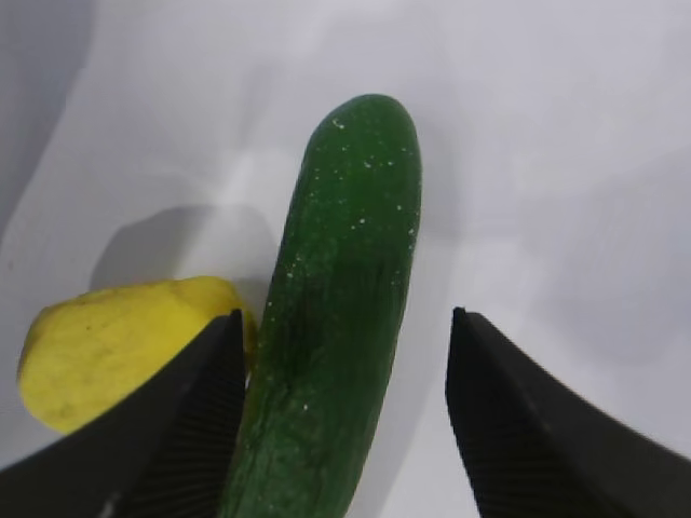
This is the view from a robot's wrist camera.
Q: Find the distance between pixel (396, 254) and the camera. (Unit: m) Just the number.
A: 0.147
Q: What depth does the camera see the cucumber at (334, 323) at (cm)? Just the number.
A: 13.9
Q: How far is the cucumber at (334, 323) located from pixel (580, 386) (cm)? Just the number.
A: 8.5
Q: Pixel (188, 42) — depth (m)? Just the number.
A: 0.198
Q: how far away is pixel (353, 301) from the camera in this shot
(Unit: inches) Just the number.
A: 5.5
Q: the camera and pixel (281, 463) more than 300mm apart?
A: Nope
